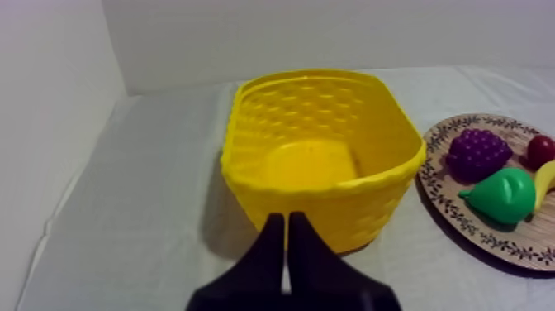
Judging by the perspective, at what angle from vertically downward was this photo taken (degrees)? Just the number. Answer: 52
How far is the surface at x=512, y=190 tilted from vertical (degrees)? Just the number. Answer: 59
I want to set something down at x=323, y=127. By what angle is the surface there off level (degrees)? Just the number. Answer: 75
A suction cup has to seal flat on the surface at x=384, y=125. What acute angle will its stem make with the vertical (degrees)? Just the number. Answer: 79
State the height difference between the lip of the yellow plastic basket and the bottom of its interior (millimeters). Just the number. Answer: 112
